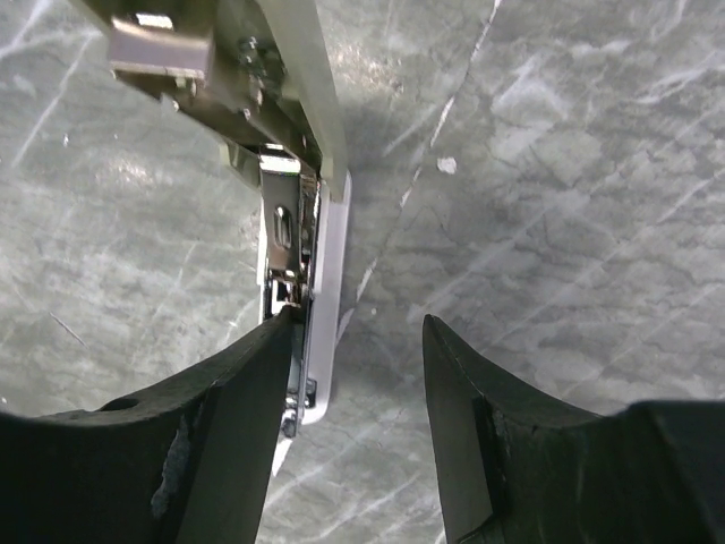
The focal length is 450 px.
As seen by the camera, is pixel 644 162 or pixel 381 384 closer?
pixel 644 162

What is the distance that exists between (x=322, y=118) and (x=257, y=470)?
0.08 m

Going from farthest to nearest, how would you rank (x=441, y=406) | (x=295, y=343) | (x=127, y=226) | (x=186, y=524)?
(x=127, y=226) > (x=295, y=343) > (x=441, y=406) > (x=186, y=524)

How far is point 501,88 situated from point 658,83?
52 millimetres

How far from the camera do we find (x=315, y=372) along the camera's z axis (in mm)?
176

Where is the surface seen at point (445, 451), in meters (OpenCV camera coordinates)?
(0.017, 0.041, 0.100)

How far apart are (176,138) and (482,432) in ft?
0.49

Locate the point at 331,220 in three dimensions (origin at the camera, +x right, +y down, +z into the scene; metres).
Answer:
(-0.014, -0.018, 0.163)

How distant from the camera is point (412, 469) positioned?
0.626 ft

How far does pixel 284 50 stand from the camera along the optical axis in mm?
64

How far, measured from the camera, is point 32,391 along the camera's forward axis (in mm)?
196

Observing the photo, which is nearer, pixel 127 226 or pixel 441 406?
pixel 441 406

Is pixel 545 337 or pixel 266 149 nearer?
pixel 266 149

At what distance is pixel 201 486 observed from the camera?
0.239ft

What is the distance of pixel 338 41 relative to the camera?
15.1 centimetres

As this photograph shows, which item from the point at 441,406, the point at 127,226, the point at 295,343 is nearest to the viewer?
the point at 441,406

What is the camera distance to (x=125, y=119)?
163 mm

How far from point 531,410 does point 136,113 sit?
0.16 meters

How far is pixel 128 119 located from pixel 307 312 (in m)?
0.10

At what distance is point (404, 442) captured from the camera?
0.19 m

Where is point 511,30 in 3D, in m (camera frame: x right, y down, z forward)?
(0.046, -0.079, 0.146)

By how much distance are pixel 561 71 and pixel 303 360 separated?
132mm

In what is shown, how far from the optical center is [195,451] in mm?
71
